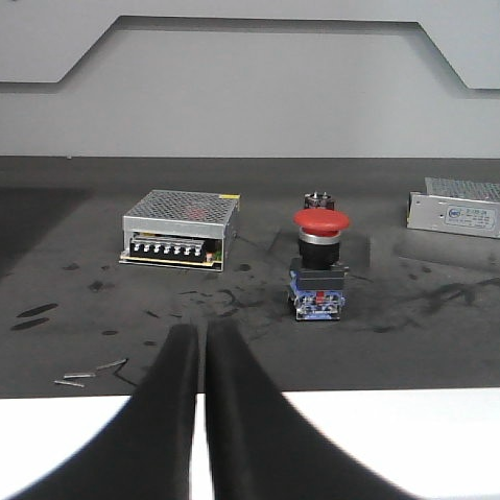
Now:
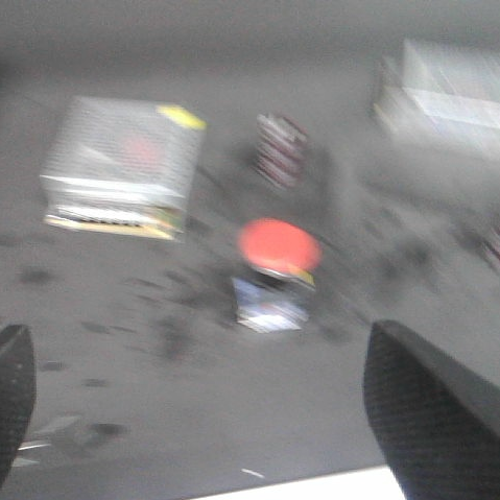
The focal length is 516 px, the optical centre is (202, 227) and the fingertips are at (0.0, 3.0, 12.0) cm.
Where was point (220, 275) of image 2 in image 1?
[269, 293]
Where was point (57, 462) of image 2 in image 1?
[100, 387]
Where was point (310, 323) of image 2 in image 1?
[359, 321]
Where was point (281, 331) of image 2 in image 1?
[331, 324]
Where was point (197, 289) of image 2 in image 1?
[248, 299]
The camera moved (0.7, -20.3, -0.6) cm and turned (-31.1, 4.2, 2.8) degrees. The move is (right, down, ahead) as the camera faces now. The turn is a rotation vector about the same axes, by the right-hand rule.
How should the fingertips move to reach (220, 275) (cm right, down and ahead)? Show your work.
In image 1: (269, 293)
Lens distortion: small
Corrected for the turn = (269, 293) rotated by (31.1, -4.2, -2.8) degrees = (230, -3)
Shift in y = -3 − 275 = -278 px
Pixels from centre = -3 − 227 = -230 px
Depth = (focal length × move down − pixels from centre × move ahead) ÷ shift = (516 × (-20.3) − (-230) × (-0.6)) ÷ (-278) = (-10474.8 − 138) ÷ (-278) = -10612.8 ÷ (-278) = 38.2 cm
Right of the camera = (x − centre x) × depth ÷ focal length = (220 − 202) × 38.2 ÷ 516 = 1.3 cm
Down from the camera = (y − centre y) × depth ÷ focal length = (275 − 227) × 38.2 ÷ 516 = 3.6 cm
Offset = (right, down, depth) − fingertips = (1.3, 3.6, 38.2) − (0.0, 3.0, 12.0) = (1.3, 0.6, 26.2) cm
Between the fingers? no
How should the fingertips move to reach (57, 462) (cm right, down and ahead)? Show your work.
In image 1: (100, 387)
Lens distortion: small
Corrected for the turn = (100, 387) rotated by (31.1, -4.2, -2.8) degrees = (63, 106)
Shift in y = 106 − 462 = -356 px
Pixels from centre = 106 − 227 = -121 px
Depth = (focal length × move down − pixels from centre × move ahead) ÷ shift = (516 × (-20.3) − (-121) × (-0.6)) ÷ (-356) = (-10474.8 − 72.6) ÷ (-356) = -10547.4 ÷ (-356) = 29.6 cm
Right of the camera ≈ -8.2 cm
Down from the camera ≈ 13.3 cm
Offset = (right, down, depth) − fingertips = (-8.2, 13.3, 29.6) − (0.0, 3.0, 12.0) = (-8.2, 10.3, 17.6) cm
Between the fingers? no
